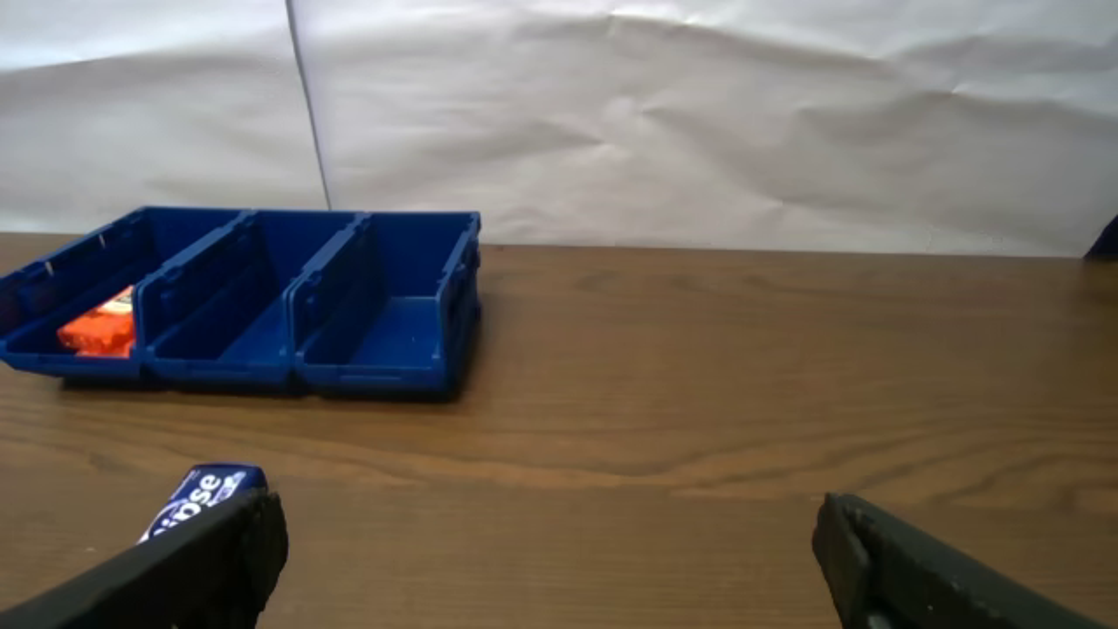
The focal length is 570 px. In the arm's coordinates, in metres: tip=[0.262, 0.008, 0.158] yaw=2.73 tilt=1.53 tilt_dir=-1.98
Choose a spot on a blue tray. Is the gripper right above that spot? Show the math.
Blue tray: pixel (292, 299)
Where the gripper would land: below the picture
Gap right in the picture ≈ -0.169 m
Gap up in the picture ≈ 0.239 m
Picture right, in the arm's axes = (cos(yaw), sin(yaw)) = (cos(2.73), sin(2.73)) = (-0.916, 0.400)
Picture up, in the arm's axes = (-sin(yaw), cos(yaw)) = (-0.400, -0.916)
Move = gap right × picture right + gap up × picture up = -0.169 × (-0.916, 0.400) + 0.239 × (-0.400, -0.916) = (0.059, -0.287) m
Target = tip + move = (0.262, 0.008) + (0.059, -0.287) = (0.321, -0.279) m
Distance to move = √(0.059² + (-0.287)²) = 0.293 m
Lined up (within 0.02 m)? 0.293 ≥ 0.02, so no
